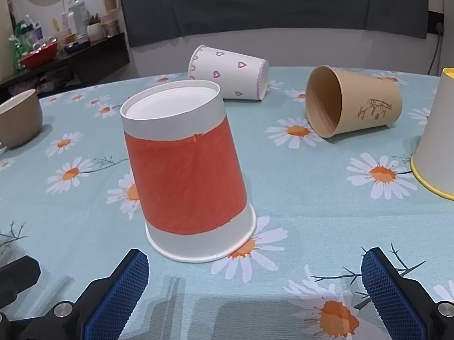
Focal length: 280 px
Q: I'd like to know the width of the orange-and-white paper cup at (189,173).
Options: 5.9 in | 2.3 in | 3.7 in
A: 2.3 in
Q: Which sits in front relative to the camera, the orange-and-white paper cup at (189,173) or the brown paper cup at (352,105)?
Options: the orange-and-white paper cup | the brown paper cup
A: the orange-and-white paper cup
Q: What depth does the camera see the white heart-print cup at (230,73) at?
Options: 12.6 in | 22.2 in | 7.2 in
A: 12.6 in
